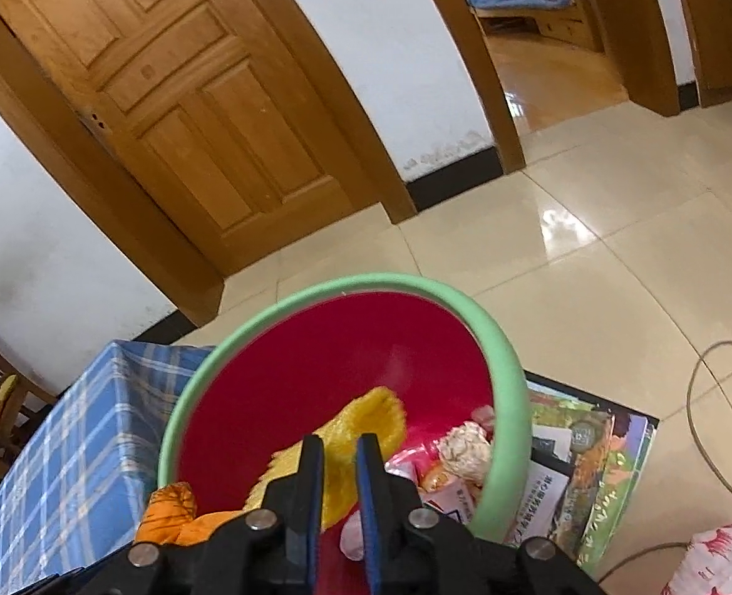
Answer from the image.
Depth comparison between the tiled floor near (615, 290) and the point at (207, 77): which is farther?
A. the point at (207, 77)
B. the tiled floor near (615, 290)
A
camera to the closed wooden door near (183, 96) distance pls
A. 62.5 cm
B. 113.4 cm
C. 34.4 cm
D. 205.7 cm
B
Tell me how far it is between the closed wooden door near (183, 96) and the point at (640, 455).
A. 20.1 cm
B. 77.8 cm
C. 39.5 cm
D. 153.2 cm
D
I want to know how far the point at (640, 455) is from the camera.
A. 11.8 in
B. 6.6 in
A
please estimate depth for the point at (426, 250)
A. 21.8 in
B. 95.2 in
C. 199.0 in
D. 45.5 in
D
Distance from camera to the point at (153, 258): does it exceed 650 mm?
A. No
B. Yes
B
